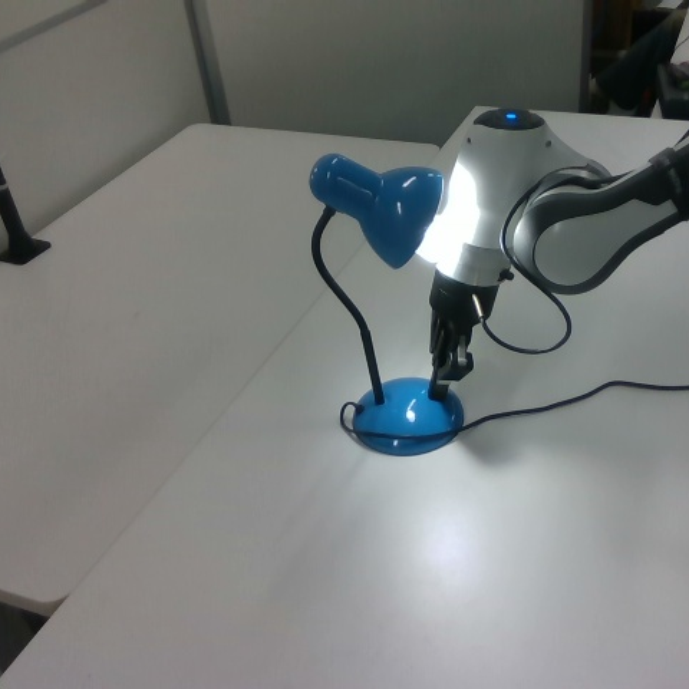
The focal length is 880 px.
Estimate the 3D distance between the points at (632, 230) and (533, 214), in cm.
9.2
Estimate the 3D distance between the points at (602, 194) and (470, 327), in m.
0.243
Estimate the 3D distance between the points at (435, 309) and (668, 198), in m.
0.299
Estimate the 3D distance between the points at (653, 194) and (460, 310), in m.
0.265
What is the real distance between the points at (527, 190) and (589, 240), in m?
0.120
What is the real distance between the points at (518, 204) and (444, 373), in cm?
22.1
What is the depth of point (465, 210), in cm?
90.5
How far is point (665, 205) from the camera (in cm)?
79.1
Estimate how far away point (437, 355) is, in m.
1.026
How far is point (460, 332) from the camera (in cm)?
98.3
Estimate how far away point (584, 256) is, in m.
0.809
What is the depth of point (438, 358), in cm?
102.7
